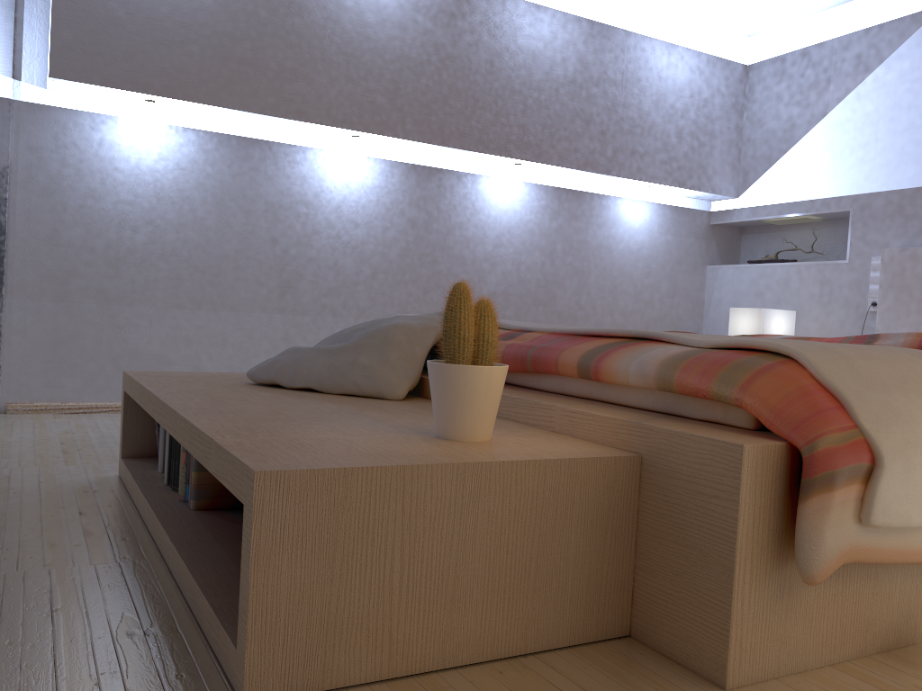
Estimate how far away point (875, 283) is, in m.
4.178
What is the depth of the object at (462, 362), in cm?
139.9
